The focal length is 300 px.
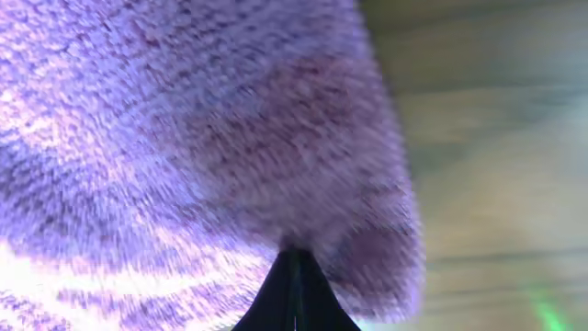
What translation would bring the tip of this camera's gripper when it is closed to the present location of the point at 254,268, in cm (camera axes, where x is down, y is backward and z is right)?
(-0.1, -0.3, -1.2)

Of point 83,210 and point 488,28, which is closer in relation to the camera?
point 488,28

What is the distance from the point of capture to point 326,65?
6.5 cm

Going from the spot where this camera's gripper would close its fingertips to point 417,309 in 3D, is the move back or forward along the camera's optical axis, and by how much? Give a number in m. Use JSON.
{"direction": "forward", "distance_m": 0.023}

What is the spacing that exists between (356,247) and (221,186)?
0.046m

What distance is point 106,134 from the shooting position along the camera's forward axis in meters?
0.074

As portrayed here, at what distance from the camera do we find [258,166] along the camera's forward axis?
0.257 feet

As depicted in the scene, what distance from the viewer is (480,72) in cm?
6.6

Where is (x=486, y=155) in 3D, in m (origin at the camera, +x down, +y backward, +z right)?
(-0.002, -0.078, 0.052)

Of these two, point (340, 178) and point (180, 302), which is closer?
point (340, 178)

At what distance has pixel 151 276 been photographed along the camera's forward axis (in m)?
0.100

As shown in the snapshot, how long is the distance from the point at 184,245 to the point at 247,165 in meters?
0.036

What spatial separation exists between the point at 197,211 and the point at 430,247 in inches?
2.97

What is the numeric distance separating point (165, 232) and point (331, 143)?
0.056m

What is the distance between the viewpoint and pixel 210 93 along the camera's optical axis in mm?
69

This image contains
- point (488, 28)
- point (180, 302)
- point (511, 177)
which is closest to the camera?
point (488, 28)

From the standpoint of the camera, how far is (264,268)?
9.8 centimetres

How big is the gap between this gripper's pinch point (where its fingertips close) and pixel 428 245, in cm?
4.6

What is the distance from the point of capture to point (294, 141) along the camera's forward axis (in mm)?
75

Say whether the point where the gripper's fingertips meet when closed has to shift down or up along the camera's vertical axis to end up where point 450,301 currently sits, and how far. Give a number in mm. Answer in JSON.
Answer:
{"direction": "down", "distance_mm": 19}

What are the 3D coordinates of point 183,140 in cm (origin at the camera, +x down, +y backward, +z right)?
(-0.6, -7.5, -2.7)

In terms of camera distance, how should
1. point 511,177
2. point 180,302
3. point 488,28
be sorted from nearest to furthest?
1. point 488,28
2. point 511,177
3. point 180,302

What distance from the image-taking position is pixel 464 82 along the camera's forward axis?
67 millimetres

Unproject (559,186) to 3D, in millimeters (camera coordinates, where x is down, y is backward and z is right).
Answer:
(6, -84, 77)

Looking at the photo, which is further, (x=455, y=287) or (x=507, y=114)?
(x=455, y=287)

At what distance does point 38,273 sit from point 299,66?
0.358 ft
